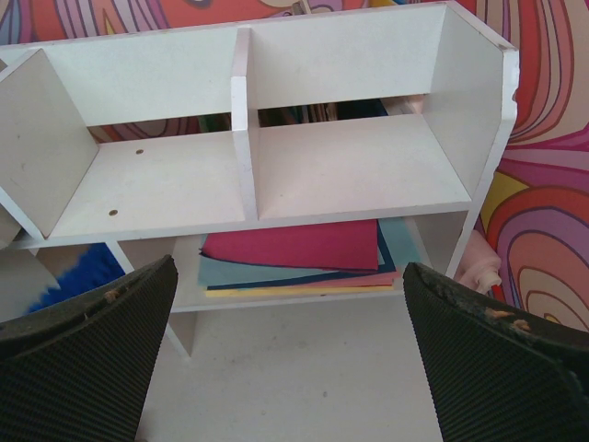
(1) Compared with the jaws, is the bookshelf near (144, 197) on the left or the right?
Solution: left
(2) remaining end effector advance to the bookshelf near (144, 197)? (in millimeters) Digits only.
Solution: 155
